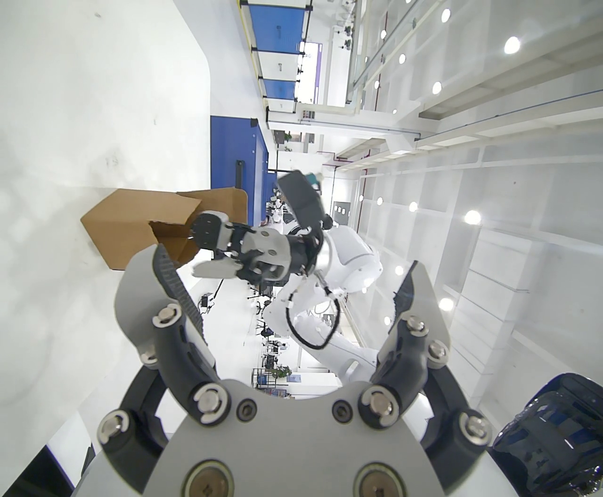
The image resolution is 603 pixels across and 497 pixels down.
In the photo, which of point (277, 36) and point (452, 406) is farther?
point (277, 36)

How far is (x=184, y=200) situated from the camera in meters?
0.292

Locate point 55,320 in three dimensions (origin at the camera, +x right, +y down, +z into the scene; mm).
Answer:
(-246, 68, 216)

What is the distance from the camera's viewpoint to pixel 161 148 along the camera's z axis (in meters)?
0.402

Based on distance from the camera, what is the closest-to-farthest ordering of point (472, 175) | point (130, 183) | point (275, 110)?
1. point (130, 183)
2. point (472, 175)
3. point (275, 110)

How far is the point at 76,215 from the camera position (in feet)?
0.775

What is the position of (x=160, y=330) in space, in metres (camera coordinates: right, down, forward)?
(-0.045, 0.026, 0.074)

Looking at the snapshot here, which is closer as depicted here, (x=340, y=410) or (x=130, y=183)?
(x=340, y=410)

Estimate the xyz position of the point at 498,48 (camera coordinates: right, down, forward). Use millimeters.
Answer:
(3271, -3306, 3150)

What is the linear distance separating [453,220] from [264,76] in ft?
16.898

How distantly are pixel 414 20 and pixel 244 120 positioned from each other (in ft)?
19.312

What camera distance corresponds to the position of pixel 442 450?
0.192 ft

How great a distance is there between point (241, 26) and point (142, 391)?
484.8cm

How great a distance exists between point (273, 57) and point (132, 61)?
17.169 feet

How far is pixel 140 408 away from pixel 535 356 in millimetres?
5668

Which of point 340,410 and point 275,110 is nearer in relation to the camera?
point 340,410

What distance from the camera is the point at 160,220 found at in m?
0.251

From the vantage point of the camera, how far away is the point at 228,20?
8.718 ft

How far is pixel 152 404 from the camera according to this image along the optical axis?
75 millimetres

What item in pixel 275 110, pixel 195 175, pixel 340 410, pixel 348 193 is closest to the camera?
pixel 340 410

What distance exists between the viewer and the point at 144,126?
34.7 centimetres

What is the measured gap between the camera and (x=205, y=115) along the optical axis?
23.39 inches

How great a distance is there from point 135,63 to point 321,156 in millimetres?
7661
